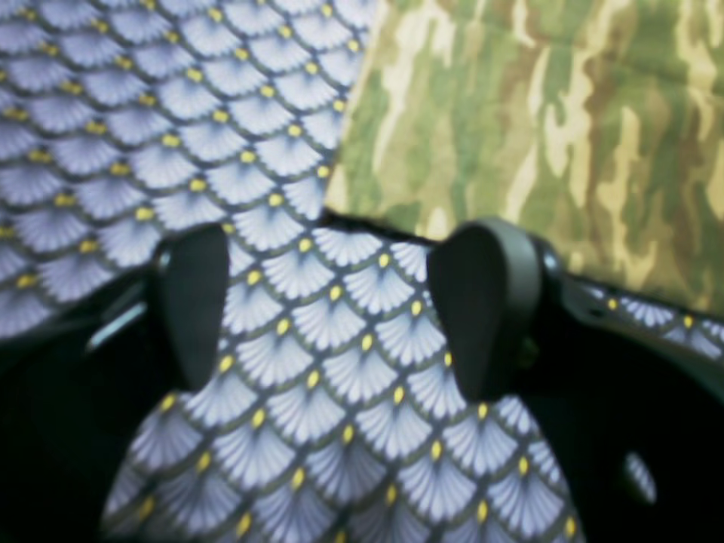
From the camera, how far is the cloth at pixel (x=77, y=135), in centimeters? It may not be in the frame, in which case answer skip. -> About 19.7 cm
From the camera's point of view, is point (x=377, y=395) more than 11 cm away? -> Yes
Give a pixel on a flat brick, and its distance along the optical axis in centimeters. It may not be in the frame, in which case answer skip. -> skip
Give me the range from the camera to point (x=411, y=394). I need it in centimeters. -> About 18.2 cm
